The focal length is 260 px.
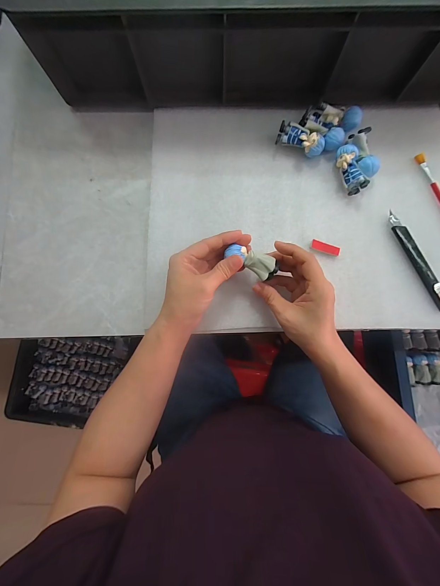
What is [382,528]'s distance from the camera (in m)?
0.185

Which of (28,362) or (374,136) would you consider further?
(28,362)

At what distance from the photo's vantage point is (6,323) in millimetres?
325

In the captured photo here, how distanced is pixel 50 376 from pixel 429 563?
1145mm

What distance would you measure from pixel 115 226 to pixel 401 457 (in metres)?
0.438

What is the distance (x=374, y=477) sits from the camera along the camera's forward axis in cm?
22.9

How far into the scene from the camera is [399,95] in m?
0.353

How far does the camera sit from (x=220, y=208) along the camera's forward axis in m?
0.347

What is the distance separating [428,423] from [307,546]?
52.0cm

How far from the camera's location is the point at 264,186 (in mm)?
354

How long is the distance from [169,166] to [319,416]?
1.598 feet

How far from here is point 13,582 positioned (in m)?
0.176

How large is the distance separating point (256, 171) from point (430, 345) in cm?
51.5

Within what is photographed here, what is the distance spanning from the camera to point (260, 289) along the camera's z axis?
30.6cm

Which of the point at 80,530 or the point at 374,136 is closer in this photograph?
the point at 80,530

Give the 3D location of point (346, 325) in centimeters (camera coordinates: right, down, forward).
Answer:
(16.1, 4.1, 32.7)

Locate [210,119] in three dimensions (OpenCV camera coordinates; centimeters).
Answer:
(-1.3, -24.6, 36.6)

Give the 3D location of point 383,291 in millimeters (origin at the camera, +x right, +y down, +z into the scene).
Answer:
(211, -2, 333)

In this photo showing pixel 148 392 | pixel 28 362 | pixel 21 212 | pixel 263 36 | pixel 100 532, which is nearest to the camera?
pixel 100 532

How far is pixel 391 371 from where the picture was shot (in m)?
0.485

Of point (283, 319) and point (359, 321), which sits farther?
point (359, 321)

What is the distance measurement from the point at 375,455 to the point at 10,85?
0.697 m

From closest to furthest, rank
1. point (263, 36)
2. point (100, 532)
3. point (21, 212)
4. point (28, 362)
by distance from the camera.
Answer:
point (100, 532)
point (263, 36)
point (21, 212)
point (28, 362)
